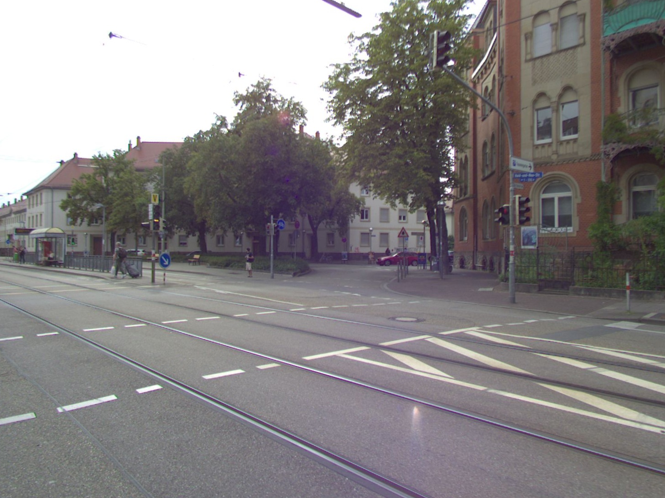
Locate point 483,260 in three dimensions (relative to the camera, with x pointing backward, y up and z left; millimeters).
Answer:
(-30625, -709, -9994)

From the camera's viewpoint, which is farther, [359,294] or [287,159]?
[287,159]

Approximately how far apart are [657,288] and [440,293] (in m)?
6.31

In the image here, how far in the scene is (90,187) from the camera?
190ft

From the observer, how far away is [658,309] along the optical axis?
11.6 metres

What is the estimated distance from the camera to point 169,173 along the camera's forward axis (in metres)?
45.3

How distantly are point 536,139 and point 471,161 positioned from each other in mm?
11490

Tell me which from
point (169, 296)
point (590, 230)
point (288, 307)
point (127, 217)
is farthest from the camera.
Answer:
point (127, 217)

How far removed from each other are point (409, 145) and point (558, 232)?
7282 millimetres

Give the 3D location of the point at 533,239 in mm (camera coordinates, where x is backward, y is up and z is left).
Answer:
(-19289, 387, -8335)

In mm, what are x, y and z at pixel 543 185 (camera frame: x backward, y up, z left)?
(-20971, 2783, -9552)

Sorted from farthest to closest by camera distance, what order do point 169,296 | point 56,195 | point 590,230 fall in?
point 56,195, point 590,230, point 169,296

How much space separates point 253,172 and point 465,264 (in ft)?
55.5

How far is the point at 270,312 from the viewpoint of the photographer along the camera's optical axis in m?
10.5

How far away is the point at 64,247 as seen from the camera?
110 feet

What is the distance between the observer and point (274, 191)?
2901 centimetres

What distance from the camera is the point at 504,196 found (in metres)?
22.5

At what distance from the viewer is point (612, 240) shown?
16712 mm

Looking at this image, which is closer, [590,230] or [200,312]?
[200,312]

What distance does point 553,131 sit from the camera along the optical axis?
20550 millimetres

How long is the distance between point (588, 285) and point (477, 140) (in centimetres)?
1979

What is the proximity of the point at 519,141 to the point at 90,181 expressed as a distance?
194ft

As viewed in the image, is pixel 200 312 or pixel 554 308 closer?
pixel 200 312
